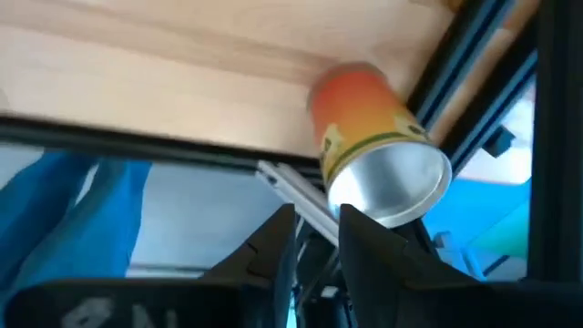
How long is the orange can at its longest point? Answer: Probably 11.8 centimetres.
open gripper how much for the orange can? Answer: Probably around 6.8 centimetres.
